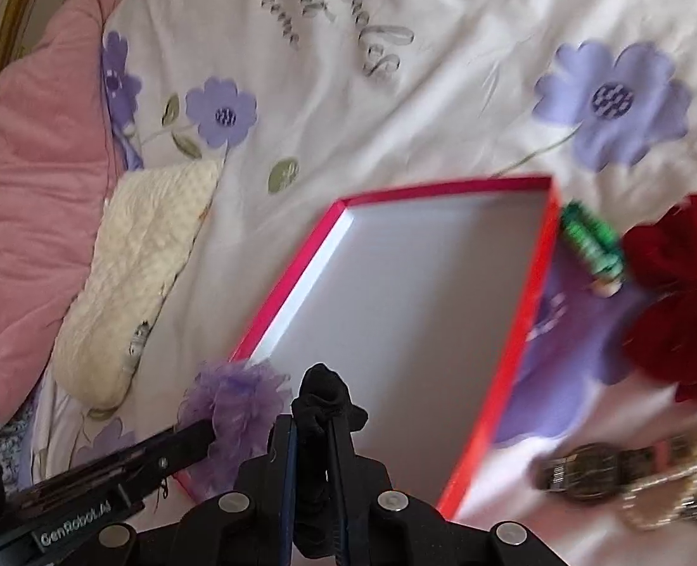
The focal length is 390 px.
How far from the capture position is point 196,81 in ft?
1.770

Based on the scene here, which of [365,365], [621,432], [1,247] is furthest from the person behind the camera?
[1,247]

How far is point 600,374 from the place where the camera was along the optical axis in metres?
0.172

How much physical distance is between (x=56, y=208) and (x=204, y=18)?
41.3cm

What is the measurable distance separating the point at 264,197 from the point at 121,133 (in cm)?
42.1

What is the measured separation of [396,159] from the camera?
1.227 ft

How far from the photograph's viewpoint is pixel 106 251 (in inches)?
24.12

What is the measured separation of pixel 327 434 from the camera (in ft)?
0.350

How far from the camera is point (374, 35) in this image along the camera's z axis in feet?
1.318

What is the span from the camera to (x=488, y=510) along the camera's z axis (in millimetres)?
165

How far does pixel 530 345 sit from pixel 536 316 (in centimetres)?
2.2

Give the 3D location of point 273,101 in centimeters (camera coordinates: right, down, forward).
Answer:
(-10.5, -27.5, 53.3)

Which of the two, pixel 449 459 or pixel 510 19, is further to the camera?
pixel 510 19

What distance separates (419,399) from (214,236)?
1.290 ft

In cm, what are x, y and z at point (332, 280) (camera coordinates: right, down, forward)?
(-1.3, -0.2, 33.7)

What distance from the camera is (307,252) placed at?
1.148 feet

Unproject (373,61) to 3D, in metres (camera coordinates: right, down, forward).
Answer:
(0.036, -0.269, 0.416)

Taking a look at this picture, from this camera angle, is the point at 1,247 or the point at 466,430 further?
the point at 1,247

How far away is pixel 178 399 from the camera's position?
1.183ft

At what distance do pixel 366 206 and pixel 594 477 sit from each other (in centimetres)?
28.9

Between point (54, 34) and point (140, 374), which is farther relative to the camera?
point (54, 34)

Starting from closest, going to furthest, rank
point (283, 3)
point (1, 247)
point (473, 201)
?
point (473, 201)
point (283, 3)
point (1, 247)

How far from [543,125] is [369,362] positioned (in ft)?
0.829
